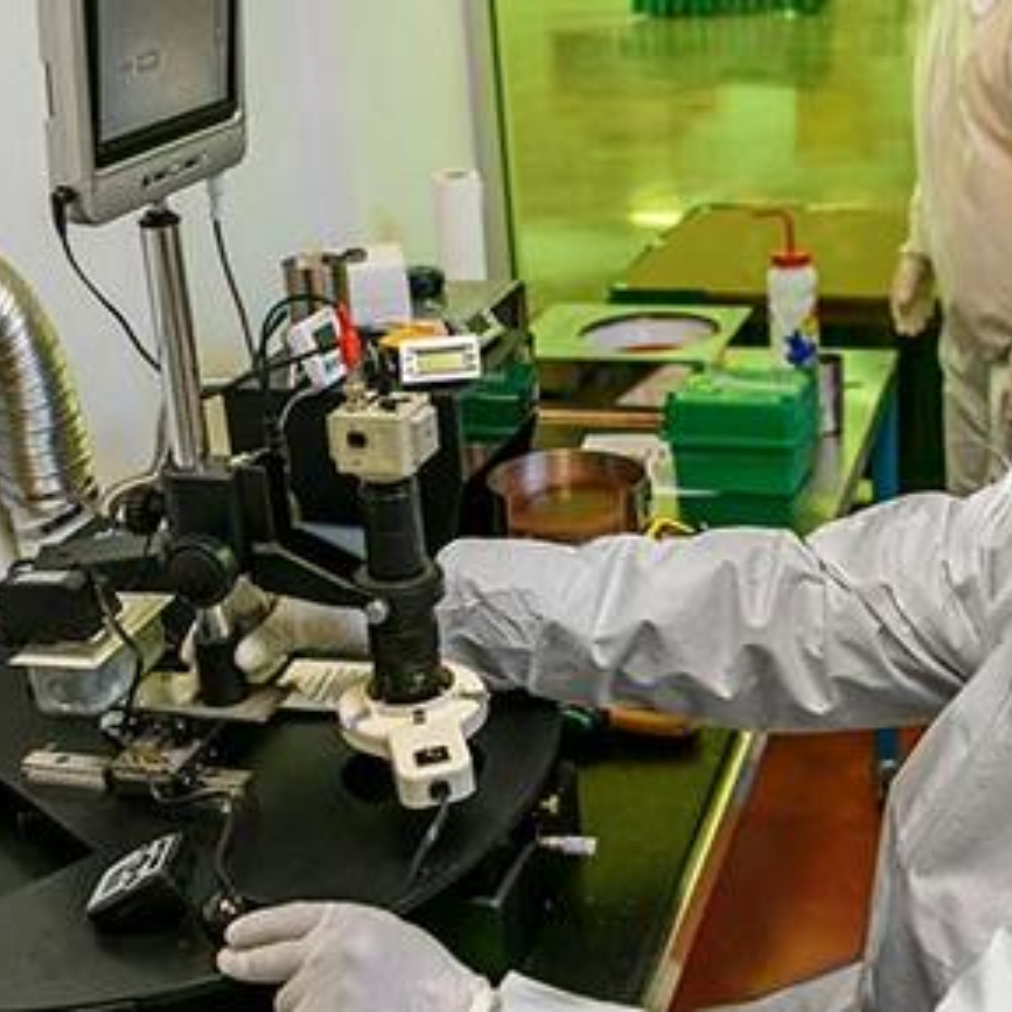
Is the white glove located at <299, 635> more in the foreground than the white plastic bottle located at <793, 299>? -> yes
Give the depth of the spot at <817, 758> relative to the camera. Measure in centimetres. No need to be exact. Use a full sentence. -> The camera sees the spot at <817, 758> at a depth of 364 centimetres.
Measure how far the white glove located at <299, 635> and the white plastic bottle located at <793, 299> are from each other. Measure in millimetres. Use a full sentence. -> The white glove located at <299, 635> and the white plastic bottle located at <793, 299> sit about 1245 millimetres from each other.
